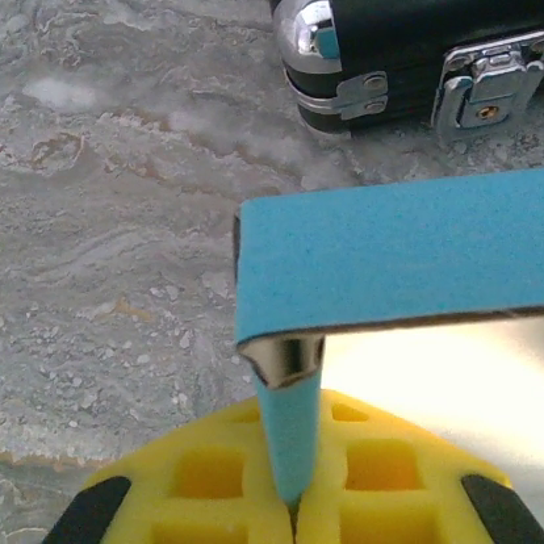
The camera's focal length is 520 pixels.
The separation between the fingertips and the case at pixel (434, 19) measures 3.6in.
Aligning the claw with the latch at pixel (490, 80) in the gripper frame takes 1.9in right and 2.0in up.
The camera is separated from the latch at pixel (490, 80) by 5.1in.
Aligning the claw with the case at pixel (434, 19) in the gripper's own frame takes 1.3in right and 2.5in up.
